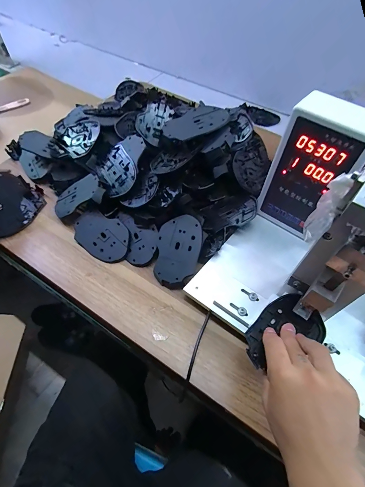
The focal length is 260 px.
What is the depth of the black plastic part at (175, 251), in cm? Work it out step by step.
Edges: (184, 214), (174, 289)
Actual size ≈ 12.0 cm
Size in the image = sqrt((184 - 174)^2 + (289 - 214)^2) = 76 px
Distance from the camera = focal length * actual size / size in the image = 260 * 12.0 / 76 = 41.1 cm
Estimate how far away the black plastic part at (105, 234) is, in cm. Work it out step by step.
Edges: (74, 237), (129, 237)
Actual size ≈ 9.6 cm
Size in the image = 129 - 74 = 55 px
Distance from the camera = focal length * actual size / size in the image = 260 * 9.6 / 55 = 45.4 cm
